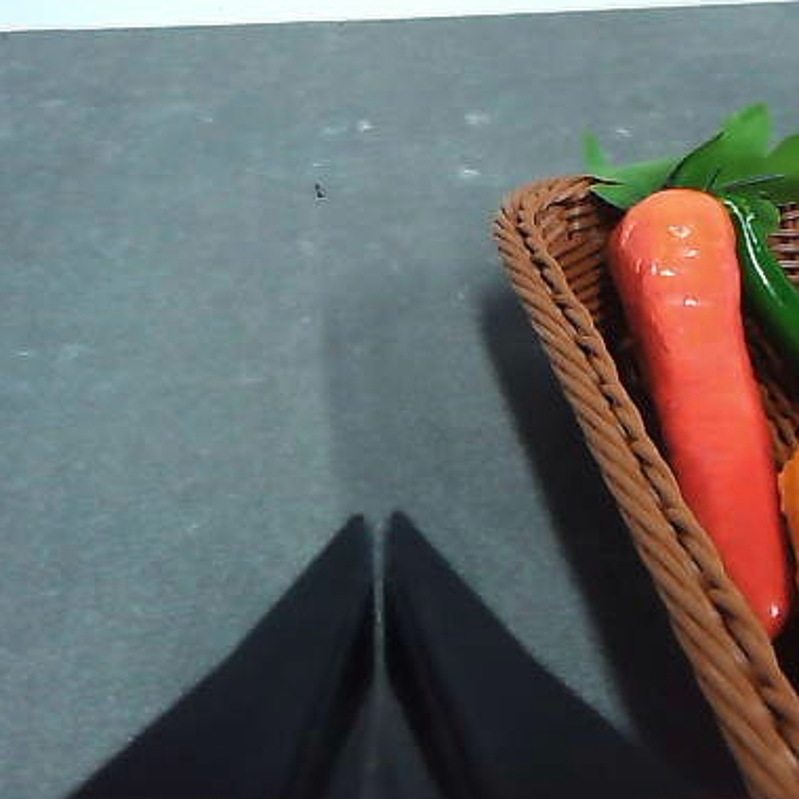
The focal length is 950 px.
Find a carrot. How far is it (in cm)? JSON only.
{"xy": [673, 244], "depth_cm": 29.5}
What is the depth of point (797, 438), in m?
0.302
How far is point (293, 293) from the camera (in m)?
0.398
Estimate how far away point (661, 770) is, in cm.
7.2
